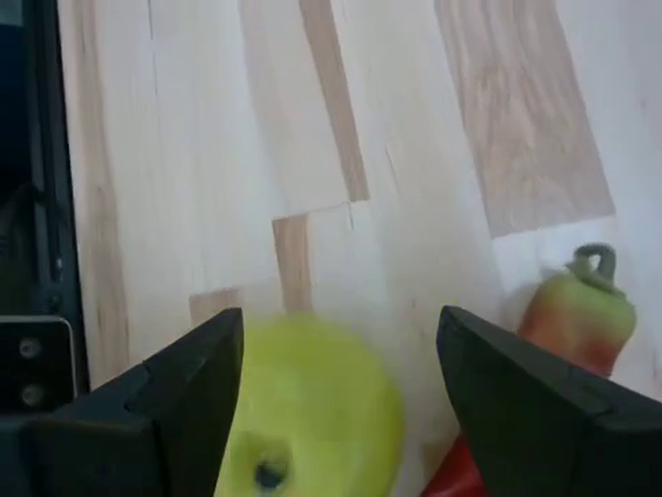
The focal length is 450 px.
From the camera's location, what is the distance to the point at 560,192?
0.176 meters

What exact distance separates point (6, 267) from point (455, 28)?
0.730ft

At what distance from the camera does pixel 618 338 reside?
146mm

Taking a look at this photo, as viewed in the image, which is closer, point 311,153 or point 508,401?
point 508,401

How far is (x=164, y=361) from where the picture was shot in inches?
2.92

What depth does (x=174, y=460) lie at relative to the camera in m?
0.064

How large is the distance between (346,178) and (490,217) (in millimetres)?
59

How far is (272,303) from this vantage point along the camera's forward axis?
0.617 feet

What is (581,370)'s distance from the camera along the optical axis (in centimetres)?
7.4

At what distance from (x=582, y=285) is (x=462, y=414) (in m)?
0.086

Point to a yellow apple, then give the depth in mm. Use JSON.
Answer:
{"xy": [304, 406], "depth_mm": 172}

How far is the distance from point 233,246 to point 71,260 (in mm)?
82

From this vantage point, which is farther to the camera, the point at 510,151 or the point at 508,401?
the point at 510,151

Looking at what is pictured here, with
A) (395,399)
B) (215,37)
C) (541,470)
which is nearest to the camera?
(541,470)

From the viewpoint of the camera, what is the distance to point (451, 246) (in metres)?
0.180

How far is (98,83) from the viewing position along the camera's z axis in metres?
0.215

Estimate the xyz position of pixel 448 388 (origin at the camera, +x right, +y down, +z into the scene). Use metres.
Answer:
(0.026, 0.031, 0.101)

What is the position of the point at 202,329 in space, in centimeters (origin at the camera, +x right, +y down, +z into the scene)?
(-2.7, 1.7, 9.0)
